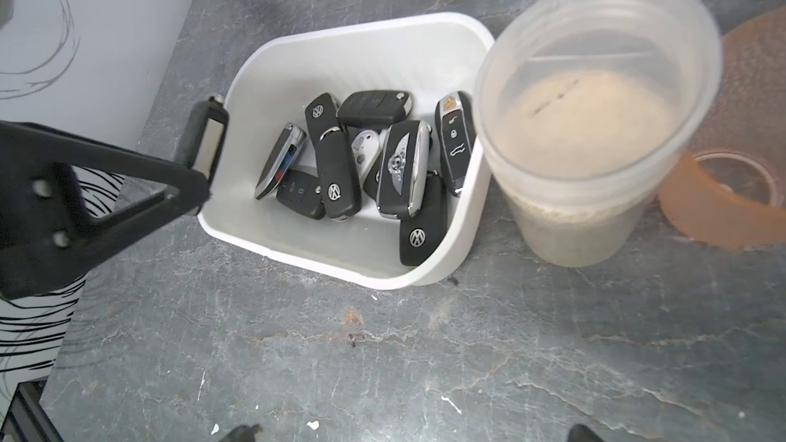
If the robot picked up the badge-up car key seen at (403, 161) and carried it over to the black car key seen at (422, 230), would it move up or down in the image? down
For the white storage box seen at (419, 54) to reach the location of the black car key seen at (422, 230), what distances along the camera's left/right, up/down and forward/back are needed? Give it in mm. Use signs: + is right and up and forward. 2, -120, -9
